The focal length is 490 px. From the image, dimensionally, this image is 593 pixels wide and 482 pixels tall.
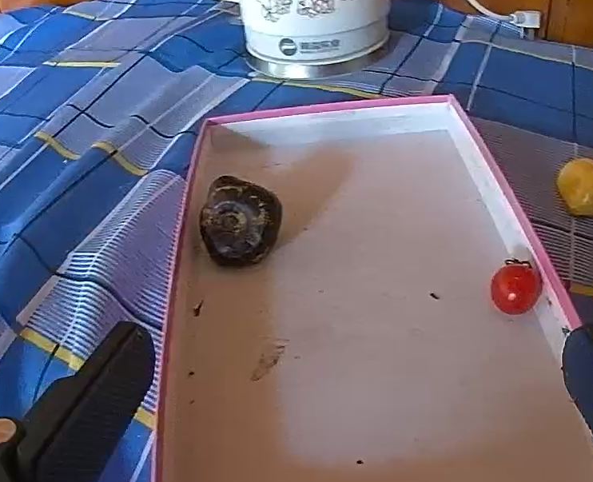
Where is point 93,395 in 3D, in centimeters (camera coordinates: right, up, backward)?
(-3.9, -3.0, -8.5)

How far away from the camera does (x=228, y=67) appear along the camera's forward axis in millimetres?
479

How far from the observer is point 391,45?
486 mm

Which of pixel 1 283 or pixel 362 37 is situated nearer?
pixel 1 283

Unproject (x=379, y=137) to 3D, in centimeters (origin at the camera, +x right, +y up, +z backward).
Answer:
(6.2, 7.8, -36.1)

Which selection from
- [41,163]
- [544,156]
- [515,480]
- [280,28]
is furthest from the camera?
[280,28]

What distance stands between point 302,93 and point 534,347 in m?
0.299

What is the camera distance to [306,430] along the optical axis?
212 mm

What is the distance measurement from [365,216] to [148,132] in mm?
209

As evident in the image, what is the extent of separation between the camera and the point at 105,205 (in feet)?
1.124

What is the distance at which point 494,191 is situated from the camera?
281 mm

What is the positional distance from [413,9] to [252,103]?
0.275m

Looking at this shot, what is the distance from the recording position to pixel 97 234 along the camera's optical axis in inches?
12.62

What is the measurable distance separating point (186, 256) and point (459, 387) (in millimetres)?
160

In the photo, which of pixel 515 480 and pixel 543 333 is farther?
pixel 543 333

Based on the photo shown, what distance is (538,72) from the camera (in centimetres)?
42.4

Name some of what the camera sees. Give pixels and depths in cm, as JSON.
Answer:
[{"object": "dark round fruit", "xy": [240, 221], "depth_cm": 27.4}, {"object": "pink-rimmed tray", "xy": [361, 423], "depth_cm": 21.1}]

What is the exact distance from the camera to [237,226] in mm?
274
